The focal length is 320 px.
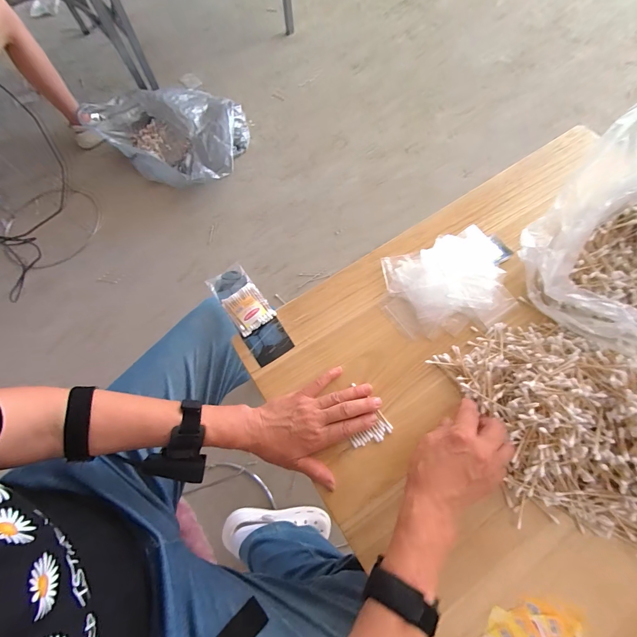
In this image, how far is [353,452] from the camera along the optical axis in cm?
42.3

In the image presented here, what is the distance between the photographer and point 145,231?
119.4cm

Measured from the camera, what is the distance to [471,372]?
0.444m

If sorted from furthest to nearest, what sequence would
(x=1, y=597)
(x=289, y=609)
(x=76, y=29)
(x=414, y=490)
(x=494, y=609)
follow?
(x=76, y=29), (x=289, y=609), (x=494, y=609), (x=414, y=490), (x=1, y=597)

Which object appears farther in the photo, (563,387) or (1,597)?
(563,387)

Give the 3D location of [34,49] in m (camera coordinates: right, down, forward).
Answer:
(-0.867, -0.821, 0.974)

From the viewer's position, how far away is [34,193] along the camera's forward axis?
1237mm

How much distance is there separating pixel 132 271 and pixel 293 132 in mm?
829

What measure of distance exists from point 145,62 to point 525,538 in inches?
74.60

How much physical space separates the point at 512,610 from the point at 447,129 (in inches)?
58.82

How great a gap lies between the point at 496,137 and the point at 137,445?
1.549 meters

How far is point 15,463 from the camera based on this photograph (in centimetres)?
29.2

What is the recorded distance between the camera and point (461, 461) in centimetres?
33.2

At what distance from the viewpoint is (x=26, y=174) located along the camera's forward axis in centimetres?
121.2

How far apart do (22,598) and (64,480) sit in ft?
0.632

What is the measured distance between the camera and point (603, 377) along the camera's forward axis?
389 mm

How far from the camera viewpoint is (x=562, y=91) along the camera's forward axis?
53.68 inches

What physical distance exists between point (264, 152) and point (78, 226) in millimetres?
751

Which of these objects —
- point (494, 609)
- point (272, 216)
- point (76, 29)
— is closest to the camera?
point (494, 609)

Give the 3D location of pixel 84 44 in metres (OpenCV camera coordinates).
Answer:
(-1.190, -1.393, 1.618)

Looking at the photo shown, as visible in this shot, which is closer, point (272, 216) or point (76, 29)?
point (272, 216)

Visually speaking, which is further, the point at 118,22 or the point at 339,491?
the point at 118,22

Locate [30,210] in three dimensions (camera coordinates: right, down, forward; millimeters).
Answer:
(-1086, -405, 1201)
